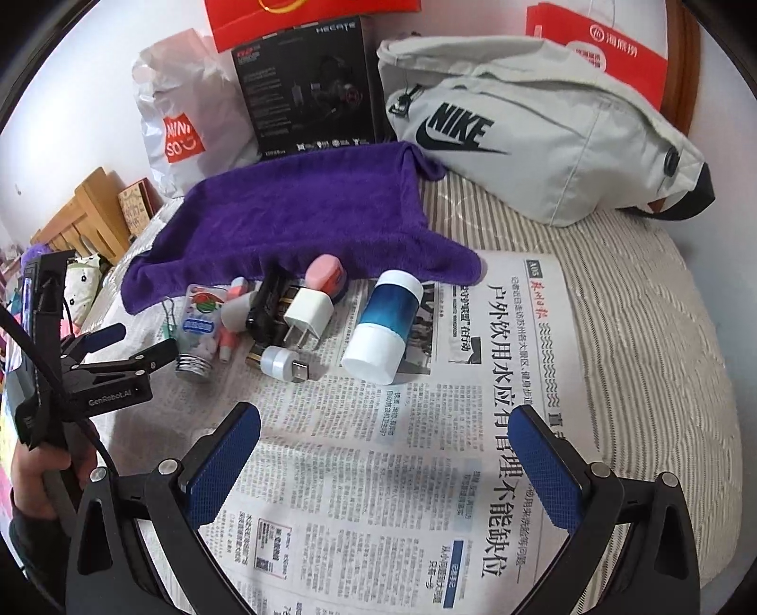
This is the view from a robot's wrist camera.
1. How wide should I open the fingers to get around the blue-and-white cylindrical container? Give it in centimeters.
Somewhere near 3.4 centimetres.
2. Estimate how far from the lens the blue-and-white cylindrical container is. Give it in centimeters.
17.5 centimetres, roughly.
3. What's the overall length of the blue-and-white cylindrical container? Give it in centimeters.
I'd put the blue-and-white cylindrical container at 8.0 centimetres.
